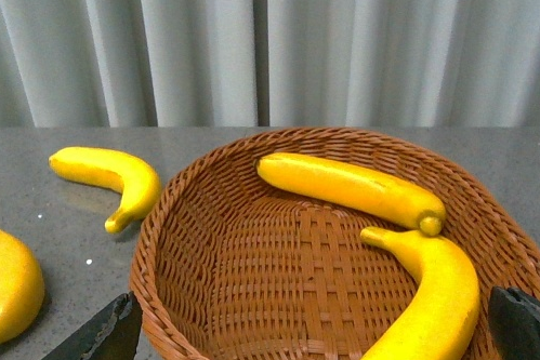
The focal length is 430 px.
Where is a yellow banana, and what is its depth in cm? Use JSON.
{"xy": [376, 192], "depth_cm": 37.2}
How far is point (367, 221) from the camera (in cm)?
39.1
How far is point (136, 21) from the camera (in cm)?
61.8
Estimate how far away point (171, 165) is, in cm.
53.5
